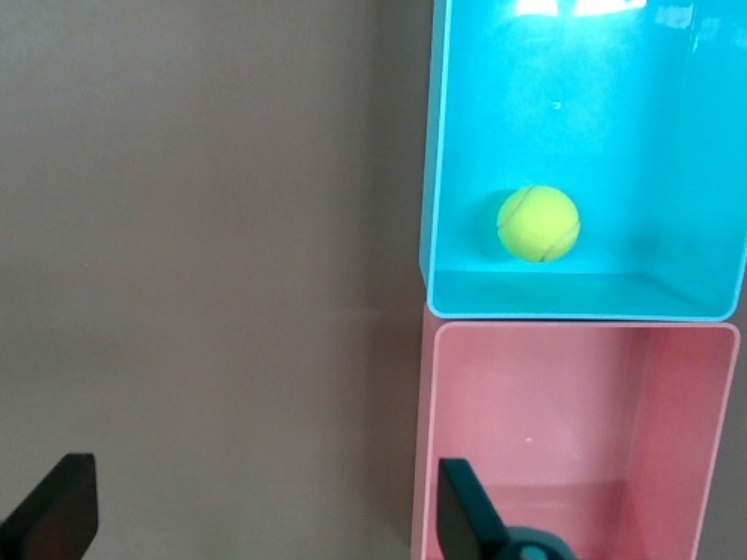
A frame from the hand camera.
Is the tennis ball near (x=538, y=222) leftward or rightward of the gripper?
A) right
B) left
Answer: A)
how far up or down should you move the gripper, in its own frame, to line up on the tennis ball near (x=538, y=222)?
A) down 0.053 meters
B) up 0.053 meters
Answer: B)
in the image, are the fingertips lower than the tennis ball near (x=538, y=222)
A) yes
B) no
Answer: A)
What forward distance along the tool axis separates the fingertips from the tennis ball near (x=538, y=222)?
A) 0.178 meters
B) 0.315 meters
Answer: B)
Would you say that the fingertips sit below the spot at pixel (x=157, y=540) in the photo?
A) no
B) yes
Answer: A)
